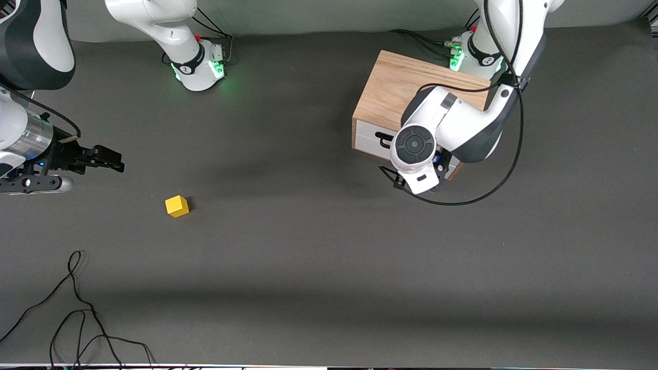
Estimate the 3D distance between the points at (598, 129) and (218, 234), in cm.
131.7
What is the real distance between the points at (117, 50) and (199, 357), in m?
1.210
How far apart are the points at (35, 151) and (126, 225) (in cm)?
59.0
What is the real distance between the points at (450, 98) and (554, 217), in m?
0.685
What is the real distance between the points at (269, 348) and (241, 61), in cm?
102.3
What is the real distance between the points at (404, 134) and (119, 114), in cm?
113.5
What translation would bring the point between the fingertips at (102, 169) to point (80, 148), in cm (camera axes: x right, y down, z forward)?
3.0, -3.5, -10.5
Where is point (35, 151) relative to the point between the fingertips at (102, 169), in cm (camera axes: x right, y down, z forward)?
1.7, -2.1, -18.8
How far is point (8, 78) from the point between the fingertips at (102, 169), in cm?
29.8
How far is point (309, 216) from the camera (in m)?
1.081
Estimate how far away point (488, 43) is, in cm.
106.6
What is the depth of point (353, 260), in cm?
102.7
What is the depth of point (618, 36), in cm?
128.0
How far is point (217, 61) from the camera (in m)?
1.265
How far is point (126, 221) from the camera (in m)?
1.094
